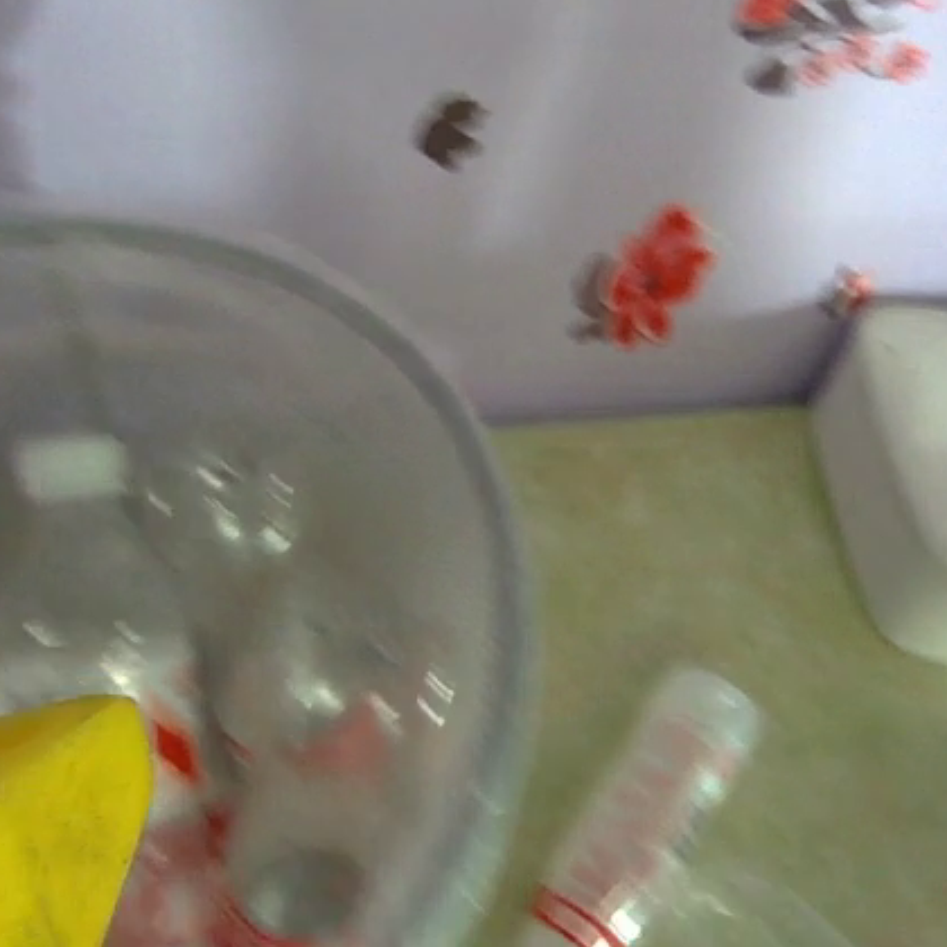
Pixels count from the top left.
The actual length of the white cap seen at (77, 465) is close to 0.039 m.
The width across the white cap seen at (77, 465) works out to 0.022 m.
